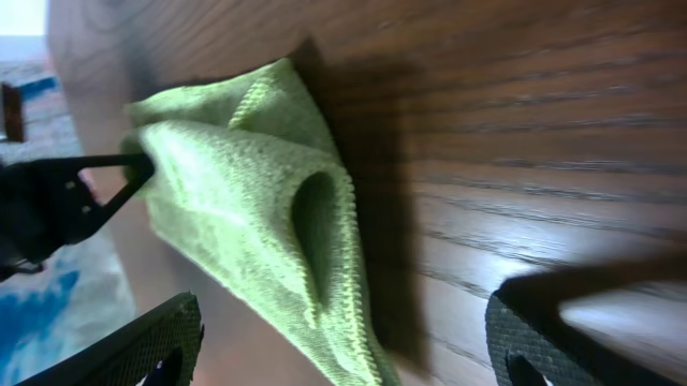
[request] Where does the cloth at 284,192 sit relative to the end effector, in its frame, along all three axes, in m? Number only. Count right and up and forward as positive.
[reply] -0.017, 0.026, 0.026
